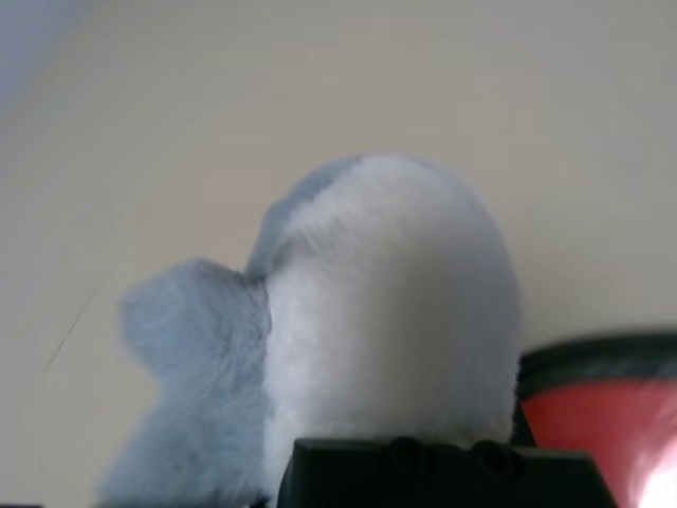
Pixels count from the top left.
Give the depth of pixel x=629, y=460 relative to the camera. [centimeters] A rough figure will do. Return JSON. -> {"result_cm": 14}
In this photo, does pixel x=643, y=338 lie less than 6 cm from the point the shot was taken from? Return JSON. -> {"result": false}
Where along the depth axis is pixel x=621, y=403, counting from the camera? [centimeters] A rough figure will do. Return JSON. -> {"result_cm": 14}
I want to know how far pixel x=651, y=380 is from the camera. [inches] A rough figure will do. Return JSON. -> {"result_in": 6}
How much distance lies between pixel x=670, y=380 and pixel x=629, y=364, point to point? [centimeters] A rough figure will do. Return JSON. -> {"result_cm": 1}
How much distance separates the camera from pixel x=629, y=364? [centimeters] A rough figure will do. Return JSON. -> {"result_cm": 14}
